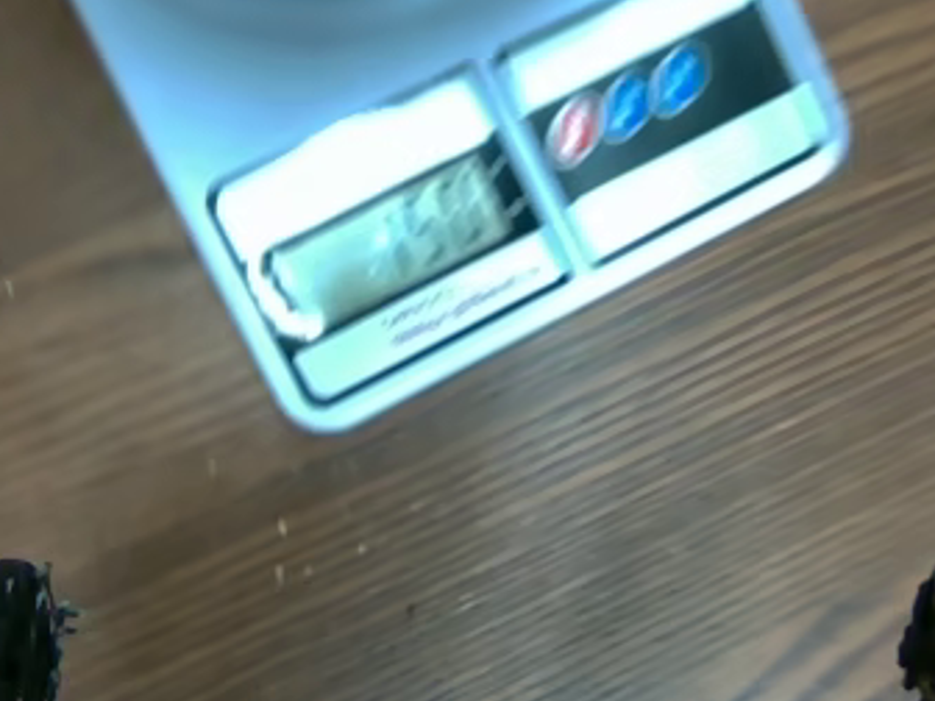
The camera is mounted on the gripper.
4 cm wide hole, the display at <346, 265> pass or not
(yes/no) Yes.
